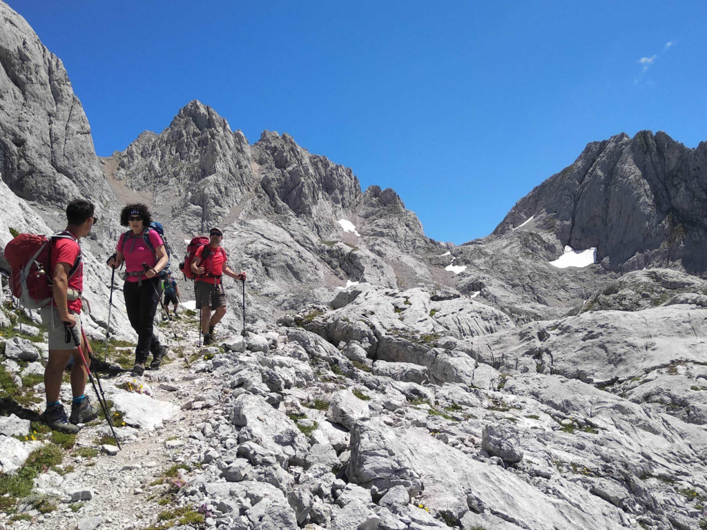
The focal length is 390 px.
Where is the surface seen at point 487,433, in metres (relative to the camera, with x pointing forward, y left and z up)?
(9.91, -3.41, -4.27)

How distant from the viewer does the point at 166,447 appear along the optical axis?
6.57 m

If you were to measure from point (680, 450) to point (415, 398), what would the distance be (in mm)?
11777

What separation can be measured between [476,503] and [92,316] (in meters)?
13.0

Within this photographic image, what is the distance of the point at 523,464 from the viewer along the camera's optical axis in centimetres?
957

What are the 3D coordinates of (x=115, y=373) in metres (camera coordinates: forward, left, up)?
(9.67, 5.90, -2.70)

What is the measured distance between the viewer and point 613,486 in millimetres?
10375

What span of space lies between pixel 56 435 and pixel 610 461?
1475 centimetres

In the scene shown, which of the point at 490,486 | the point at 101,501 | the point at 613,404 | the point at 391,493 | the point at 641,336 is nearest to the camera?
the point at 101,501

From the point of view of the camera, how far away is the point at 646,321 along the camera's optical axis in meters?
27.6

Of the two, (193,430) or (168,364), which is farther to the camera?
(168,364)

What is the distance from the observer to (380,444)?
23.5ft

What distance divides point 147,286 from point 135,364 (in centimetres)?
200

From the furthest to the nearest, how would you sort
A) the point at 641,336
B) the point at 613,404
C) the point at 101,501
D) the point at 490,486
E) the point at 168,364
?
the point at 641,336 > the point at 613,404 > the point at 168,364 > the point at 490,486 > the point at 101,501

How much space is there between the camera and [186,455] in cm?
623

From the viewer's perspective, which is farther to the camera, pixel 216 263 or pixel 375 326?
pixel 375 326

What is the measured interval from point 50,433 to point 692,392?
26.7m

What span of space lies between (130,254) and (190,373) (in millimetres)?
3527

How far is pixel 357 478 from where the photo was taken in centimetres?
673

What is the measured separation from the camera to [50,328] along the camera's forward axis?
21.1ft

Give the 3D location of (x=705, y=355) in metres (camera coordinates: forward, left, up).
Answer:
(23.27, -21.05, -5.38)

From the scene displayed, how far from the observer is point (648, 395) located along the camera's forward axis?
21359 millimetres

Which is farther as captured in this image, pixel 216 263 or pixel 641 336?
pixel 641 336
